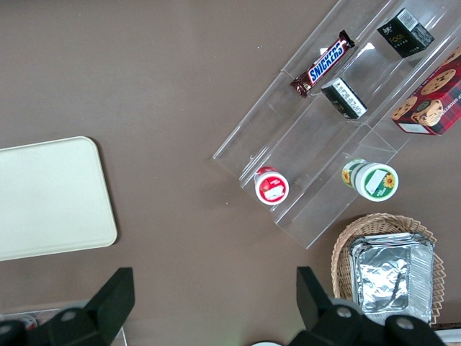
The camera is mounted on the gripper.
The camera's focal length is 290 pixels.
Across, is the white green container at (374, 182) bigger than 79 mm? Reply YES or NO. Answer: NO
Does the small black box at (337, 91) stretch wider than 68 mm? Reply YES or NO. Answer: NO
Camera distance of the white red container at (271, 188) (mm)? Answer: approx. 416 mm
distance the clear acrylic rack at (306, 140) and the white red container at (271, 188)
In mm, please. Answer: approx. 232 mm
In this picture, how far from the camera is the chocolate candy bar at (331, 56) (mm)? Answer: approx. 471 mm
